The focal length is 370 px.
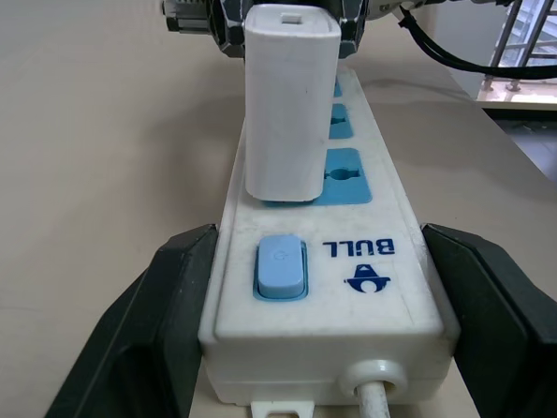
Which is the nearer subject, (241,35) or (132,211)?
(241,35)

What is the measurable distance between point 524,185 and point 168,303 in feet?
0.628

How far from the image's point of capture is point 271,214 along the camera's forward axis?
110mm

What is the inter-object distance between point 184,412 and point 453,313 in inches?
2.34

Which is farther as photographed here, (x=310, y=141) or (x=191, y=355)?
(x=310, y=141)

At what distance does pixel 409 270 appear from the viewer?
9.0 centimetres

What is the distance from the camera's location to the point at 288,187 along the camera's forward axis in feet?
0.351

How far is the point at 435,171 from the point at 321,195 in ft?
0.344

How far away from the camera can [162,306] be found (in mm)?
67

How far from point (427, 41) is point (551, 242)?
176mm

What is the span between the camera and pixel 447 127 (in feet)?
0.771

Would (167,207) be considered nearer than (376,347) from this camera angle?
No

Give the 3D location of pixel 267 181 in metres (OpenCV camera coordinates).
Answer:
(-0.003, -0.008, 0.106)

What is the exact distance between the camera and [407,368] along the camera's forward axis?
8.4 cm

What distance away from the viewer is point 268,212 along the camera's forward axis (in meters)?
0.111

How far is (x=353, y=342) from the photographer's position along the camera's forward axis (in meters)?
0.079

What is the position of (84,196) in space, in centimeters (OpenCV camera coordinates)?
(-8.5, -0.6, 16.3)

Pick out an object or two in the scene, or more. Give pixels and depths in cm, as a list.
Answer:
- blue rocker switch (281, 265): 8.9 cm
- white charger (287, 101): 9.1 cm
